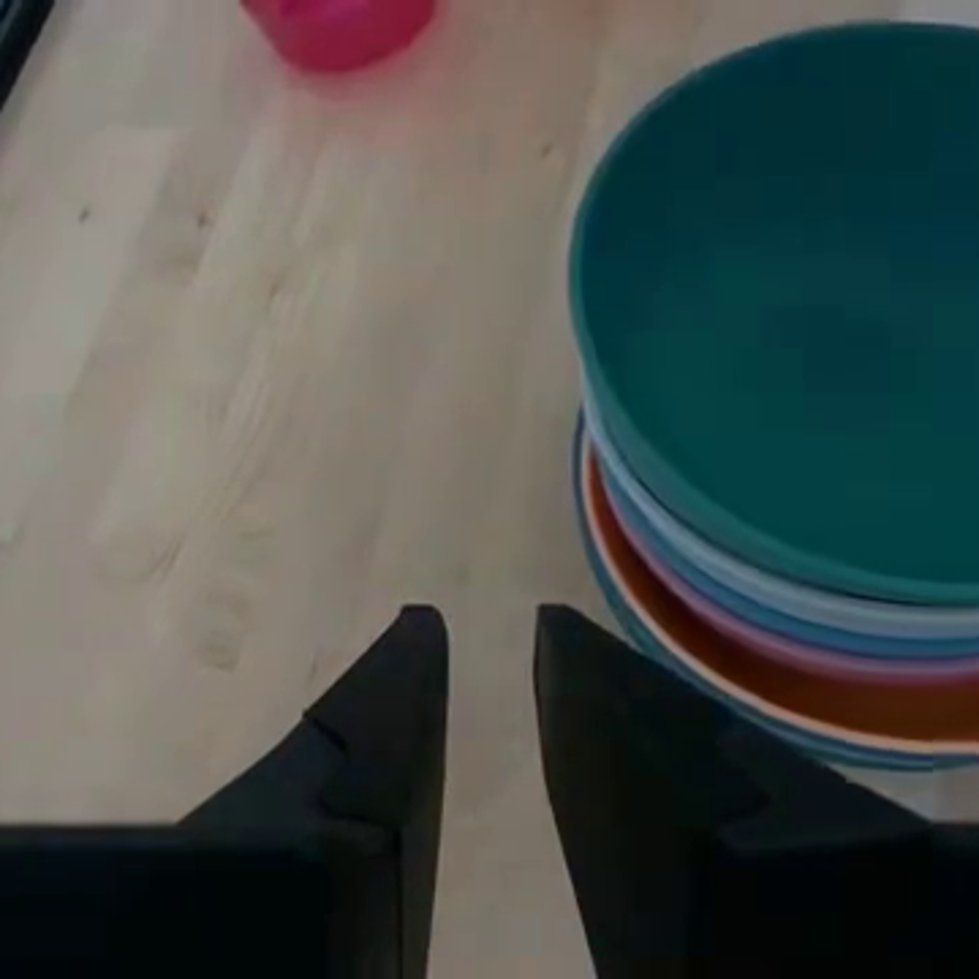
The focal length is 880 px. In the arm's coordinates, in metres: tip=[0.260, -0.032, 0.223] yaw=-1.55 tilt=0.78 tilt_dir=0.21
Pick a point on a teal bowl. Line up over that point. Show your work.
Teal bowl: at (928, 256)
Going straight down, the gripper lands at: (566, 804)
Error right in the picture ~ 0.112 m
Error up in the picture ~ 0.129 m
Picture right, in the arm's axes = (cos(yaw), sin(yaw)) = (cos(-1.55), sin(-1.55)) = (0.021, -1.000)
Picture up, in the arm's axes = (-sin(yaw), cos(yaw)) = (1.000, 0.021)
Move = error right * picture right + error up * picture up = 0.112 * (0.021, -1.000) + 0.129 * (1.000, 0.021) = (0.131, -0.109) m
Target = tip + move = (0.260, -0.032) + (0.131, -0.109) = (0.391, -0.141) m
Distance to move = sqrt(0.131**2 + (-0.109)**2) = 0.170 m
Already lined up (within 0.02 m)? 0.170 >= 0.02, so no
